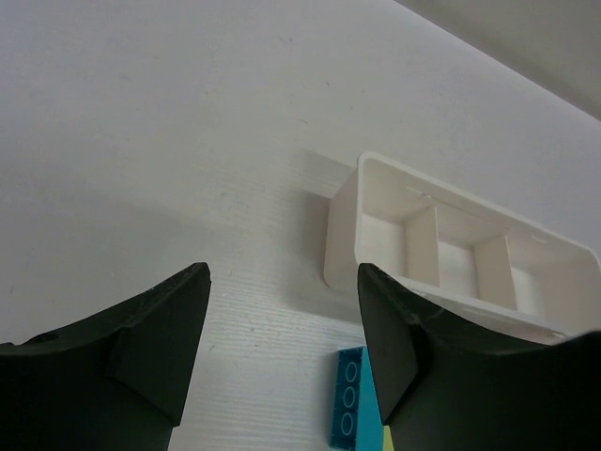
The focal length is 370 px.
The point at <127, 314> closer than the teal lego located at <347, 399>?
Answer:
Yes
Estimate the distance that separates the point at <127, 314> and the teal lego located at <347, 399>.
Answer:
It's about 0.186 metres.
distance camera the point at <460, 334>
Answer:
Estimated at 0.077 metres.
